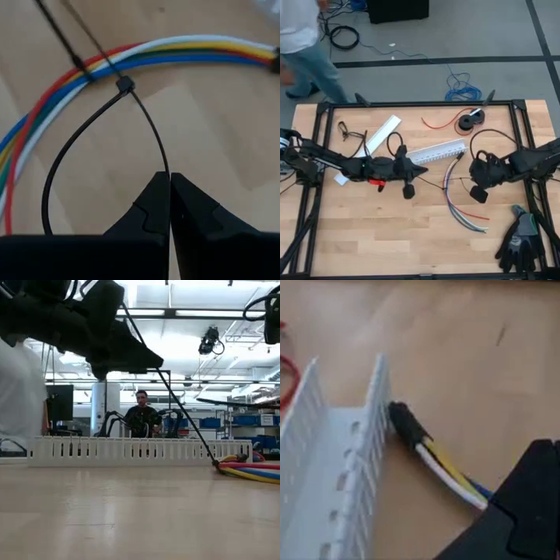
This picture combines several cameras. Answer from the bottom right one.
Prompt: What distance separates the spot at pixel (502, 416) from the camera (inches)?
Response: Its depth is about 13.6 in.

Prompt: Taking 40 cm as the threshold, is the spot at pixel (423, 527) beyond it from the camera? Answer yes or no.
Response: no

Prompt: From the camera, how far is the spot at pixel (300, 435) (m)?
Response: It's 0.323 m away.

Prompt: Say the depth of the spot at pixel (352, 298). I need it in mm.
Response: Maybe 511 mm.

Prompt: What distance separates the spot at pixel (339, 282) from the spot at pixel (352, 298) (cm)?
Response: The distance is about 4.8 cm.

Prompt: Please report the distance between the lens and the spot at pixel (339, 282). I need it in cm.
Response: Depth: 54.6 cm.

